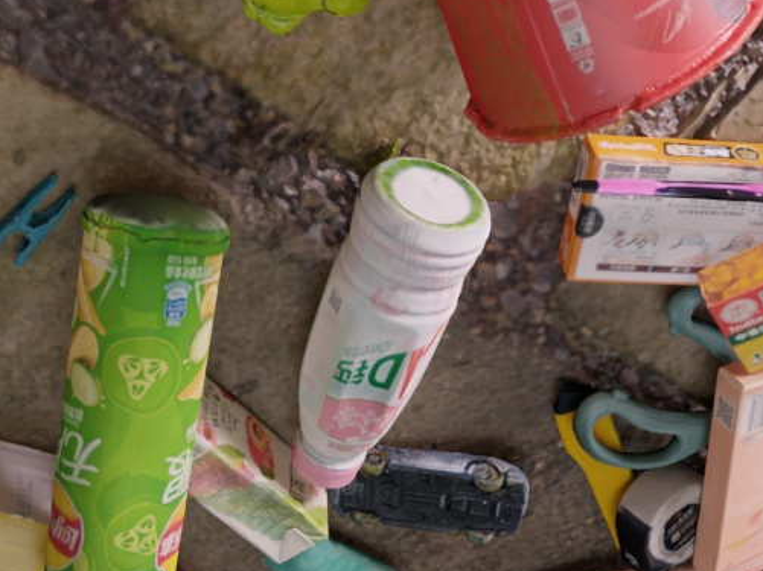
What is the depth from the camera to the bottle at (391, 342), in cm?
74.4
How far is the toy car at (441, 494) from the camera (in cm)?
84.7
